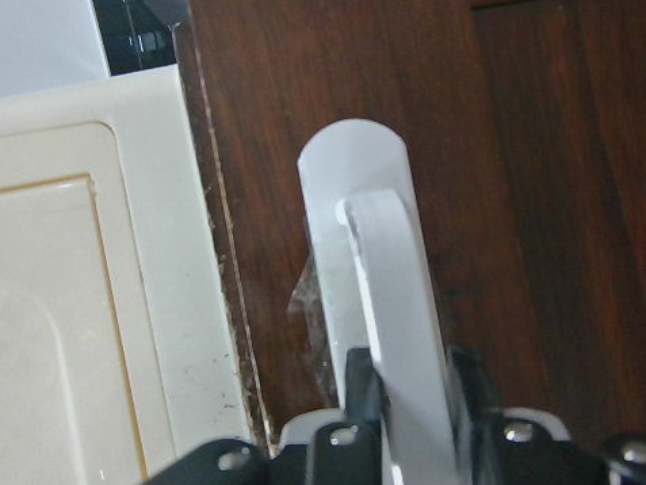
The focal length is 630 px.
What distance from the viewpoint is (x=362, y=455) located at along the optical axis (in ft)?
0.34

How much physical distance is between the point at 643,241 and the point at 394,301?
145 mm

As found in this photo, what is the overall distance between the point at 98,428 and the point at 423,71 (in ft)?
0.55

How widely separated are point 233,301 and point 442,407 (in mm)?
115

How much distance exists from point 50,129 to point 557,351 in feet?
0.67

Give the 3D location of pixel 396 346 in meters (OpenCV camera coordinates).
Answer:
(0.016, 0.023, 0.139)

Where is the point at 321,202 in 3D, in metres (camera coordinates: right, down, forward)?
(0.000, -0.011, 0.167)

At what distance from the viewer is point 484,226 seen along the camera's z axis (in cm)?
18.3

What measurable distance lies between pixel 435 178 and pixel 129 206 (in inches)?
4.62

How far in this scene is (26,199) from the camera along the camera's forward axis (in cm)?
23.7

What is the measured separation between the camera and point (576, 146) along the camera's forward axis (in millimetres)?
237

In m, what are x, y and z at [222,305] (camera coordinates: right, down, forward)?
(-0.036, 0.023, 0.237)

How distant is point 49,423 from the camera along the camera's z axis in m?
0.24

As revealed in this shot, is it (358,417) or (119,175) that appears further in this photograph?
(119,175)

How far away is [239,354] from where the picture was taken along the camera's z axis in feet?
0.76

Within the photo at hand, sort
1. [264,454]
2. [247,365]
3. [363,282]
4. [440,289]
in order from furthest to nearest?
1. [247,365]
2. [440,289]
3. [363,282]
4. [264,454]

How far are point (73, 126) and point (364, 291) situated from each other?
0.487 ft

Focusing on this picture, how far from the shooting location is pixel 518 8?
0.781ft

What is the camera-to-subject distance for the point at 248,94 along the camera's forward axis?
18.2 cm

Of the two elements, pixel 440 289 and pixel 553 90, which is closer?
pixel 440 289

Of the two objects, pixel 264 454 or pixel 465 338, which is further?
pixel 465 338

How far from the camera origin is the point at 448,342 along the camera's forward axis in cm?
18.3

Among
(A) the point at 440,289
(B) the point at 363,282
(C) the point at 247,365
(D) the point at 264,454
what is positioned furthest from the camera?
(C) the point at 247,365
